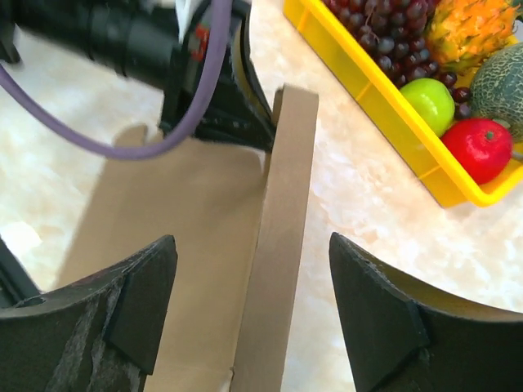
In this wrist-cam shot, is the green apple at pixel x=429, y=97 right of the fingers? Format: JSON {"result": true}
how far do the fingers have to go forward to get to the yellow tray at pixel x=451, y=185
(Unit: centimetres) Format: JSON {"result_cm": 15.7}
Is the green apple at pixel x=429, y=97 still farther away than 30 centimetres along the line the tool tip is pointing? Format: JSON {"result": false}
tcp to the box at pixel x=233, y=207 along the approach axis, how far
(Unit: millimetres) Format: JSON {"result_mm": 124}
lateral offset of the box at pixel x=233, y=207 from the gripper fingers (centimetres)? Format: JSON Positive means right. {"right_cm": -2.5}
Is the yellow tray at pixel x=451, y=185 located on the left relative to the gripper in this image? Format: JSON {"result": false}
